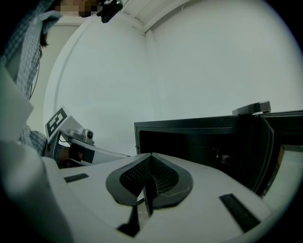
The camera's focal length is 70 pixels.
Of the two, the surface at (140, 67) and the surface at (96, 135), the farther is the surface at (140, 67).
Of the surface at (117, 133) and the surface at (167, 107), the camera is farther from the surface at (167, 107).
Seen from the camera, the surface at (179, 105) lies at a depth of 609 mm.
